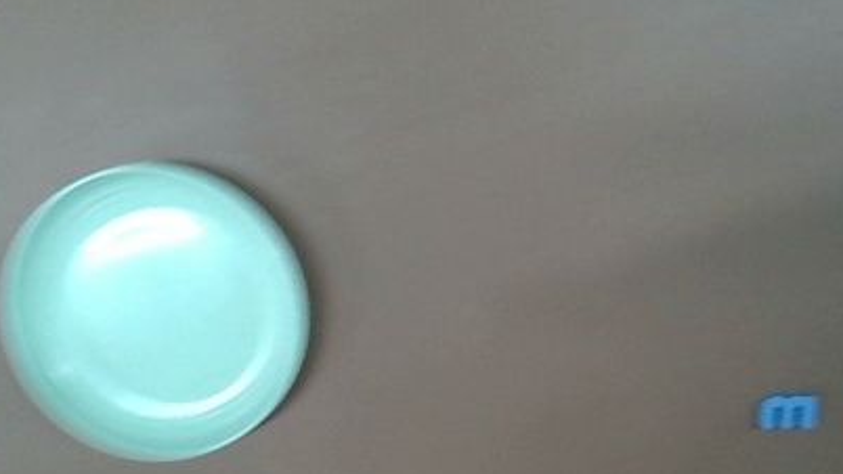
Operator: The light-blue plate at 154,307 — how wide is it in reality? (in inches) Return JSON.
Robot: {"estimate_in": 8.2}
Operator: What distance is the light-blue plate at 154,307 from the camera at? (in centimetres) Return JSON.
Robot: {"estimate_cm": 55.6}
